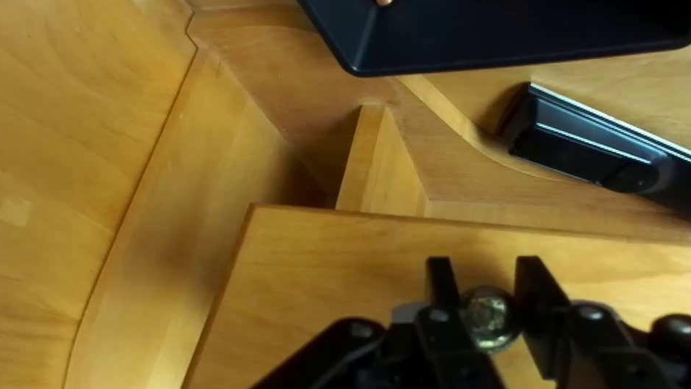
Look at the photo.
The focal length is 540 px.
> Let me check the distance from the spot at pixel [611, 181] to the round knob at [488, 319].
0.234 m
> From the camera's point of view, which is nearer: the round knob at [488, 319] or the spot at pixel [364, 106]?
the round knob at [488, 319]
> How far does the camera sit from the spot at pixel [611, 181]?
0.346 m
